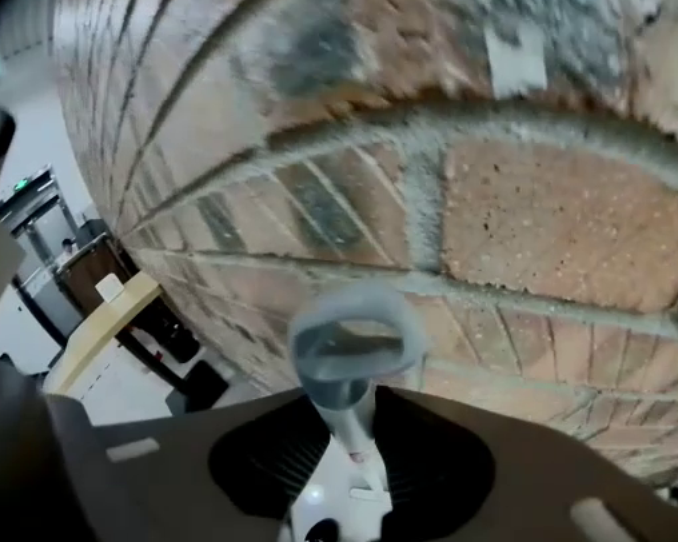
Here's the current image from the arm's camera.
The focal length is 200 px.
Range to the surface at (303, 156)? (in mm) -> That's 75 mm.
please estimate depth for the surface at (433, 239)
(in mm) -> The camera is 68 mm from the surface at (433, 239).
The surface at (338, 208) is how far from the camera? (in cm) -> Roughly 8.2 cm from the viewpoint.
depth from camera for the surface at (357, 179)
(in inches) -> The surface at (357, 179) sits about 2.8 in away.
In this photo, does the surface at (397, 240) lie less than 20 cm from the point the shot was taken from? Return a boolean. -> True
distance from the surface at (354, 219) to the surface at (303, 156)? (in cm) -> They're about 3.2 cm apart.
